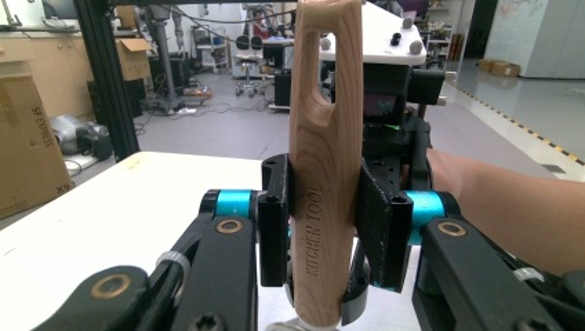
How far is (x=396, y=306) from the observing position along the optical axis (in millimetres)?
299

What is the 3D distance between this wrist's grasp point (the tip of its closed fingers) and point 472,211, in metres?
0.202

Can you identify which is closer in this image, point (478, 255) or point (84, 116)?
point (478, 255)

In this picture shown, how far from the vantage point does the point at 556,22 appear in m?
3.929

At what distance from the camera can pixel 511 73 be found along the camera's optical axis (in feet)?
14.780

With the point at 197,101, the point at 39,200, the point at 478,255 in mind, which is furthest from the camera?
the point at 197,101

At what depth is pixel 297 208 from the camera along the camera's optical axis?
3.88 inches

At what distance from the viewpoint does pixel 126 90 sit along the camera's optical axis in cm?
126.1

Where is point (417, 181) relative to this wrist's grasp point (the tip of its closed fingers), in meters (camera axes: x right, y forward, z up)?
(0.058, 0.049, -0.001)

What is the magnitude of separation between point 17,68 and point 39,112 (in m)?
1.180

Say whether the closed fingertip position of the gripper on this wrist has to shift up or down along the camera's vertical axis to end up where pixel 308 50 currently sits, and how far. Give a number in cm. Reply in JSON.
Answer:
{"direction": "up", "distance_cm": 4.0}

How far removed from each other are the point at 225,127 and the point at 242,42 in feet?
5.931

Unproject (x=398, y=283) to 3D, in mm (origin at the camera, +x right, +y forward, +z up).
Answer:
(29, 82, -32)

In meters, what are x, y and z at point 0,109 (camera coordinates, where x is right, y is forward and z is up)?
(-1.366, 1.394, 0.262)

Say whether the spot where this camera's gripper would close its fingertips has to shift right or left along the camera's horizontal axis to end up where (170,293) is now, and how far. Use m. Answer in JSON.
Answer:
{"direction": "left", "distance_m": 0.033}

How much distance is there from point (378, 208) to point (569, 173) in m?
2.659

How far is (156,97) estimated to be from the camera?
11.288 feet

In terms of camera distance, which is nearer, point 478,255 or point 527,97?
point 478,255

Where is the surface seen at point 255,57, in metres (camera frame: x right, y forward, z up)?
(-0.512, 4.161, 1.508)

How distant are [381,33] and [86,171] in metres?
2.314

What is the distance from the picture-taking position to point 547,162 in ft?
7.089

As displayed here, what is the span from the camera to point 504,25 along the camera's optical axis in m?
4.612

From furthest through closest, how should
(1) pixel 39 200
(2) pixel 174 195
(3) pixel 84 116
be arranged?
(3) pixel 84 116 > (1) pixel 39 200 > (2) pixel 174 195

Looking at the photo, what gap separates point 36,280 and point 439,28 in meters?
5.715

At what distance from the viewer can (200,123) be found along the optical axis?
2.963m

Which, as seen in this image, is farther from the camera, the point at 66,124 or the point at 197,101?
the point at 197,101

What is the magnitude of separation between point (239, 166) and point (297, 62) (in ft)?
1.706
